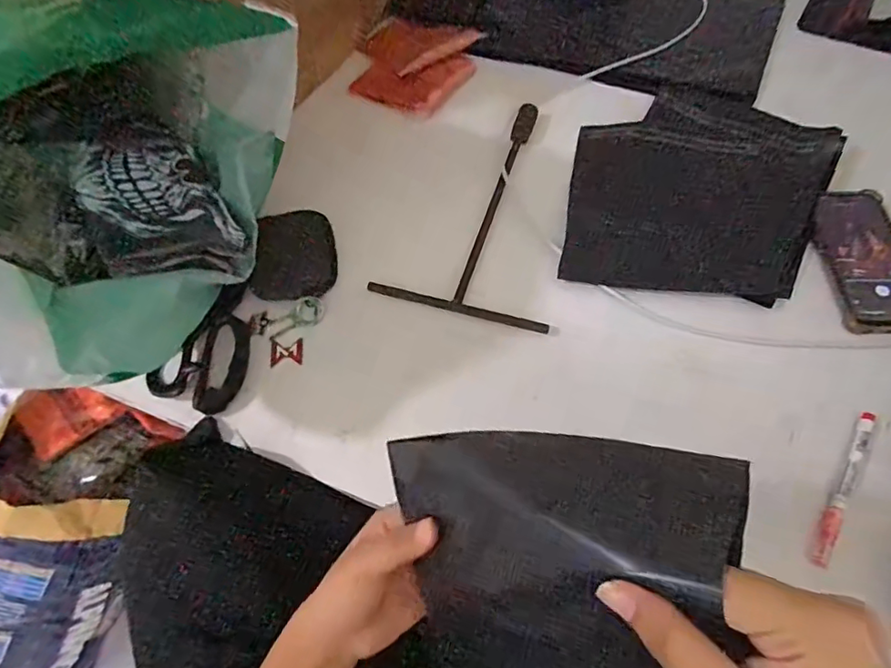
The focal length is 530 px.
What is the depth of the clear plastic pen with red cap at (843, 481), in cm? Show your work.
Edge pixels: (871, 412), (815, 565)
Actual size ≈ 12.8 cm
Size in the image = √((871 - 815)² + (565 - 412)²) = 163 px
Depth = focal length · actual size / size in the image = 530 · 12.8 / 163 = 41.6 cm
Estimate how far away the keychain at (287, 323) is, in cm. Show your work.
Edge pixels: (249, 320), (321, 320)
Actual size ≈ 6.9 cm
Size in the image = 321 - 249 = 72 px
Depth = focal length · actual size / size in the image = 530 · 6.9 / 72 = 50.8 cm
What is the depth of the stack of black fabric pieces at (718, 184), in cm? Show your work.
Edge pixels: (573, 158), (825, 191)
Actual size ≈ 26.9 cm
Size in the image = √((825 - 573)² + (191 - 158)²) = 254 px
Depth = focal length · actual size / size in the image = 530 · 26.9 / 254 = 56.1 cm
